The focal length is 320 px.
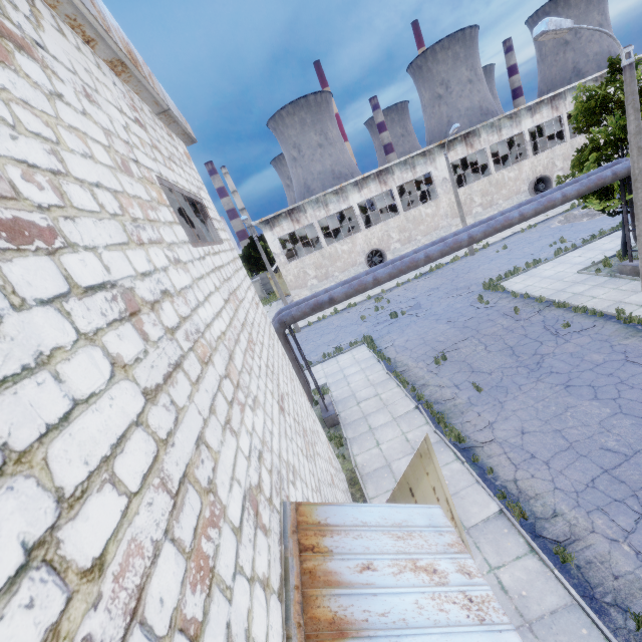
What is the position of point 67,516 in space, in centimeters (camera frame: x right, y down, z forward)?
(-96, 74, 122)

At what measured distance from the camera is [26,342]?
1.36 metres

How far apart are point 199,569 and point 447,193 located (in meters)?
35.1

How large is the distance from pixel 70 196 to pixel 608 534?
10.4 meters

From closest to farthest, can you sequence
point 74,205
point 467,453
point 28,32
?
point 74,205, point 28,32, point 467,453

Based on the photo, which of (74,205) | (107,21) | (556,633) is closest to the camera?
(74,205)

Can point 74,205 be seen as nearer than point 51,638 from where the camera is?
No

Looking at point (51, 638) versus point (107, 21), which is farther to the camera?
point (107, 21)

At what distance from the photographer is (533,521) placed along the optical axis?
746 centimetres

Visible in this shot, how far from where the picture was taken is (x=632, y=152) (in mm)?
9438

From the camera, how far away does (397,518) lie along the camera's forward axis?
12.0ft

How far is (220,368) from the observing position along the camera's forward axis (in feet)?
11.6

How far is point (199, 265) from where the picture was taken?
451 centimetres

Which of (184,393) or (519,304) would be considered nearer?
(184,393)

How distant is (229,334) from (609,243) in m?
24.7

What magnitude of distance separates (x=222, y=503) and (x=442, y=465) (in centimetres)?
921

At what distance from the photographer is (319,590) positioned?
109 inches

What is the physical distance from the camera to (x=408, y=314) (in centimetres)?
2169

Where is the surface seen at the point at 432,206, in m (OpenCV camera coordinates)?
(10.95, -11.25, 31.44)

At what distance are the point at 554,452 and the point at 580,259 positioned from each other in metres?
15.6

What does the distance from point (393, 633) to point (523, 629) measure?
18.4 ft

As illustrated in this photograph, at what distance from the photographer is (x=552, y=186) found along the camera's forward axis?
31.8 metres

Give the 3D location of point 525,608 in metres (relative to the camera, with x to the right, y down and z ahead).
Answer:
(3.92, 5.52, 6.16)
